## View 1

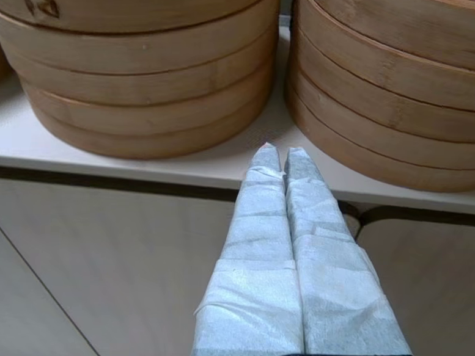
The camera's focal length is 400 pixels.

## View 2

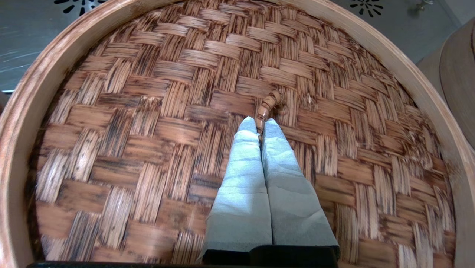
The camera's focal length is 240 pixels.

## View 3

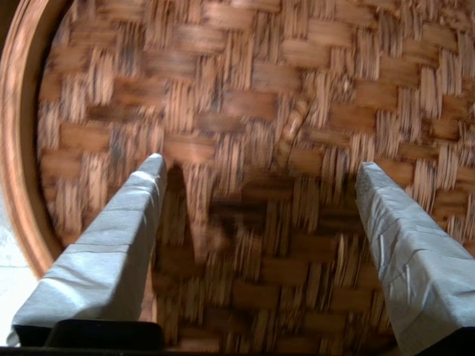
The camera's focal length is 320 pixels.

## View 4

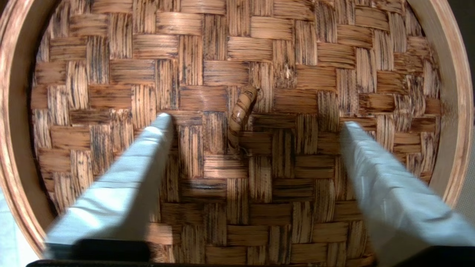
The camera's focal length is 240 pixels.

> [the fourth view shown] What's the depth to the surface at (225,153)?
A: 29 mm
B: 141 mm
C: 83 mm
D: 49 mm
B
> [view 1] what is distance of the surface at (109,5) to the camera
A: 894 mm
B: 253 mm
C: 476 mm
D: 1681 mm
B
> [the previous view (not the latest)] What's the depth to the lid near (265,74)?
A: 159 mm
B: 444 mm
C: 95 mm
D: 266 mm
A
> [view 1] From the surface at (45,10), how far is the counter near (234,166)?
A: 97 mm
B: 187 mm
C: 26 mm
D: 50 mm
B
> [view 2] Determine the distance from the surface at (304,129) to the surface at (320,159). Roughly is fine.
21 mm
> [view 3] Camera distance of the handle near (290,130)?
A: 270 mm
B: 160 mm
B
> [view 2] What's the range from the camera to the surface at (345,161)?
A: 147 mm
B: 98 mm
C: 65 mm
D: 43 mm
A
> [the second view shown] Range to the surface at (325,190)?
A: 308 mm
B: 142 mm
B
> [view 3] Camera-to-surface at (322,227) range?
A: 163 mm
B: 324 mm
A
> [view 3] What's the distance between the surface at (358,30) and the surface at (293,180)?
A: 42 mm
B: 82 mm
B
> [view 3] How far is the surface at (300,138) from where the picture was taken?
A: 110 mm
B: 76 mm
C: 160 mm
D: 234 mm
C
